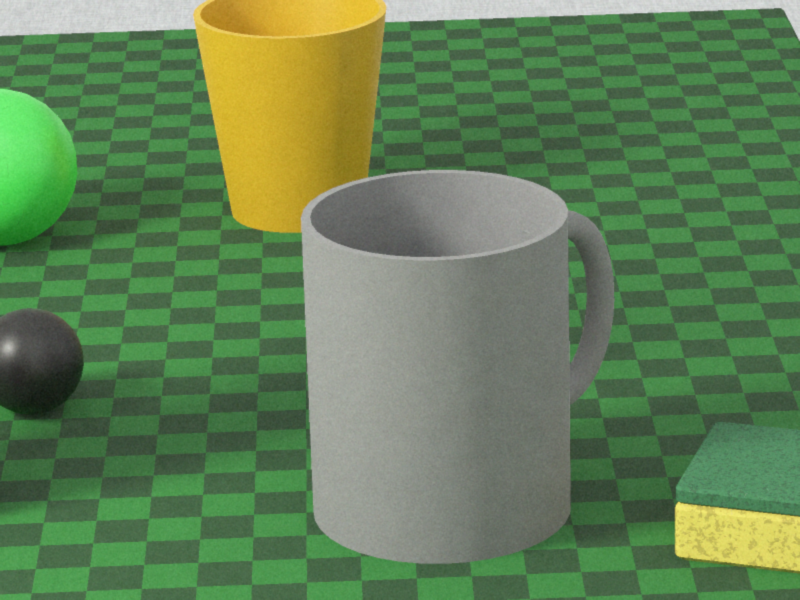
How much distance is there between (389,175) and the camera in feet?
3.659

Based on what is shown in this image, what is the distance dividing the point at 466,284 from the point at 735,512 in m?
0.118

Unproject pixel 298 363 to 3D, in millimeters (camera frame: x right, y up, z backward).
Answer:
(-39, -25, -1244)

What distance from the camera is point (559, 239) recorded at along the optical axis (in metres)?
1.062

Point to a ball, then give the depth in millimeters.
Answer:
(37, 361), 1181 millimeters

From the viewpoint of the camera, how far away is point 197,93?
1.572 m

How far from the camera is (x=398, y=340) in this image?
1.048 metres

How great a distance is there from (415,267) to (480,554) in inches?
4.17

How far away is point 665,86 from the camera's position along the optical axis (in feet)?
5.120

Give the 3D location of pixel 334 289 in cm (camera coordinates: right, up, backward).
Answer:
(-2.2, 0.3, -105.6)

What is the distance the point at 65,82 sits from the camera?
5.232 feet

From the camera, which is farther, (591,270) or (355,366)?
(591,270)

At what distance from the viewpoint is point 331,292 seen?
1.058 metres

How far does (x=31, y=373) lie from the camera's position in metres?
1.181

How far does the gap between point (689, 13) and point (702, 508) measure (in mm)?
654

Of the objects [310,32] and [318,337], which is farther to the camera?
[310,32]

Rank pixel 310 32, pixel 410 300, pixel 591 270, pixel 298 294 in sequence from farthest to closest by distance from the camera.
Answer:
pixel 310 32
pixel 298 294
pixel 591 270
pixel 410 300

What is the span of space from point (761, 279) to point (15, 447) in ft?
1.071
